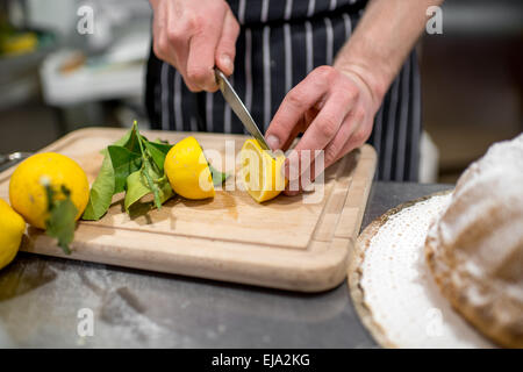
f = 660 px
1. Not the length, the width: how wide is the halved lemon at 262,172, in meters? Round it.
0.06 m.
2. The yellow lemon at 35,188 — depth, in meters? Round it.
0.55 m.
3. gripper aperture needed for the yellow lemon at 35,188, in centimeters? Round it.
6 cm.
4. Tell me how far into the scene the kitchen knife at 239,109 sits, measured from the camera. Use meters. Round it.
0.65 m.
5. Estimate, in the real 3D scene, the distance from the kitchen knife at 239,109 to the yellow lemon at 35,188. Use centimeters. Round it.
21 cm.
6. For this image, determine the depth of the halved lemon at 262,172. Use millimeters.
610 mm.
